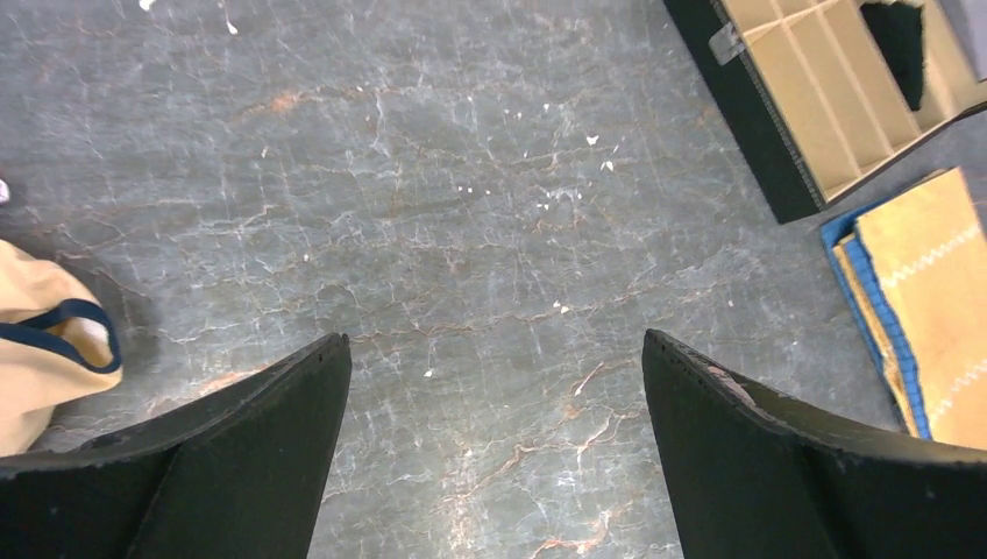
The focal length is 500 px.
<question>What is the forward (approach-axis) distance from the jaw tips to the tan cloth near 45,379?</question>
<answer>Around 1.2 inches forward.</answer>
